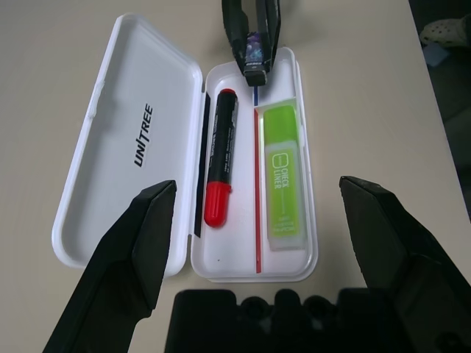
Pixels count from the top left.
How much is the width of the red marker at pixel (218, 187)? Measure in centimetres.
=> 1.7 centimetres
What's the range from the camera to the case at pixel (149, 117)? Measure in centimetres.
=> 21.7 centimetres
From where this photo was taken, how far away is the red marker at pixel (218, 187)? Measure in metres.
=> 0.214 metres
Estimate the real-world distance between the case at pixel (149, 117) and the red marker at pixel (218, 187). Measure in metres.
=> 0.074 metres
